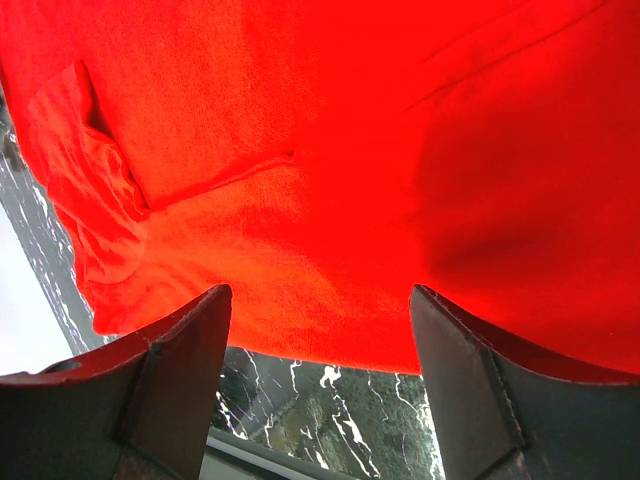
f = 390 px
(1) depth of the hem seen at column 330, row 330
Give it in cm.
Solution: 20.8cm
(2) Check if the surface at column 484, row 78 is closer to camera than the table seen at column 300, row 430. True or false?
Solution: True
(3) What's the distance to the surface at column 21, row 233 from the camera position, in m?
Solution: 0.639m
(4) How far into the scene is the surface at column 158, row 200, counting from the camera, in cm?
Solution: 28.8cm
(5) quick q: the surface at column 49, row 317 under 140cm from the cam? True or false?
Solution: True
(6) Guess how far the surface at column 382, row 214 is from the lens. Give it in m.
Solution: 0.167m
